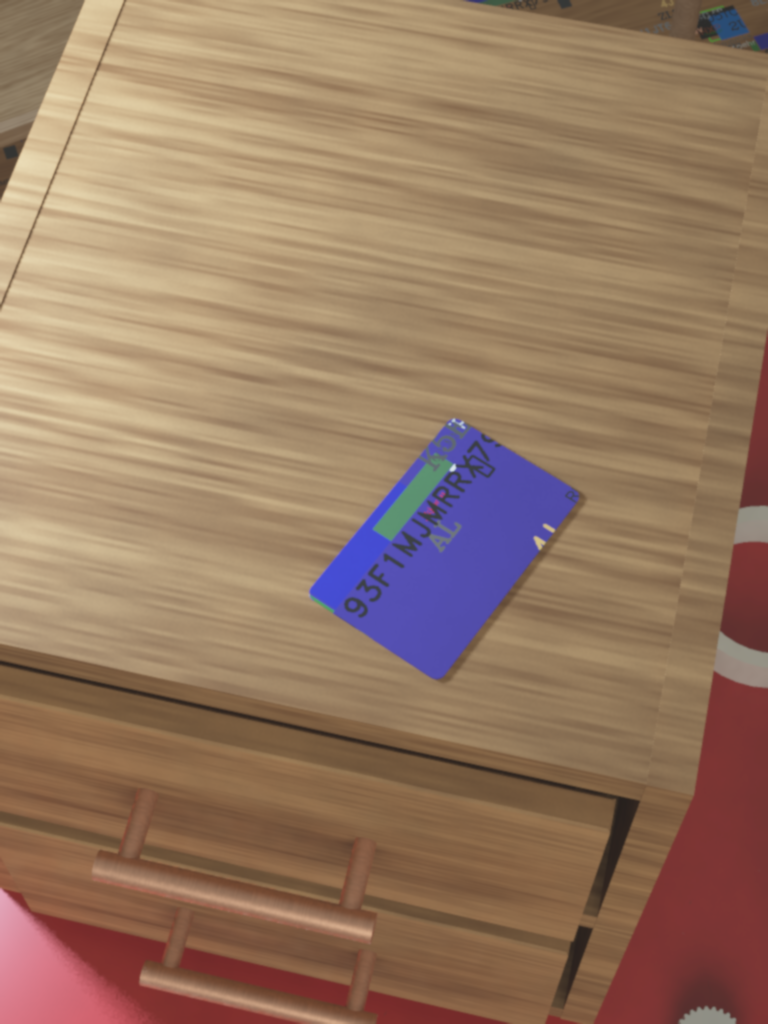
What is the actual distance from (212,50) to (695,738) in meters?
0.335

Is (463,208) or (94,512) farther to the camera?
(463,208)

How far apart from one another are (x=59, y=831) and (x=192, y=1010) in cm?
15.5

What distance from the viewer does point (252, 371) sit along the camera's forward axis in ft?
2.127

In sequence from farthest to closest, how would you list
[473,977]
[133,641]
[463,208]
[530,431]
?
[473,977] → [463,208] → [530,431] → [133,641]

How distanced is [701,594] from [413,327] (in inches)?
5.64

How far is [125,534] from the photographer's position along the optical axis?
2.023 ft

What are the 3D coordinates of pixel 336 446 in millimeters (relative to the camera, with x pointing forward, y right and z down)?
(634, -16, -23)

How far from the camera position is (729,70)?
717 millimetres

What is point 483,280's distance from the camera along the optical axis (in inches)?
26.29

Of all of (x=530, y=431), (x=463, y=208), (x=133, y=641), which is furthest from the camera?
(x=463, y=208)

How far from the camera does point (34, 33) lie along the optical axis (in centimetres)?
168.1

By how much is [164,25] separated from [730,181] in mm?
232

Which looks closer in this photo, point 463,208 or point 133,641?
point 133,641

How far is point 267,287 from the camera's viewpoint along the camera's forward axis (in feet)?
2.185

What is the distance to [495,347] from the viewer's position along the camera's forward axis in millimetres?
654

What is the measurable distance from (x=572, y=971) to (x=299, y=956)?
0.402 ft

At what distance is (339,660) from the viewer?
0.595 m

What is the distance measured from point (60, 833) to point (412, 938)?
149 millimetres

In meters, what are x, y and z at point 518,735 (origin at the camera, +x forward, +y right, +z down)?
(0.582, 0.043, 0.071)

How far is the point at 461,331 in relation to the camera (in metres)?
0.657

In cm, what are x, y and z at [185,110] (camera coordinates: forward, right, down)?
(70.6, -7.7, -15.5)
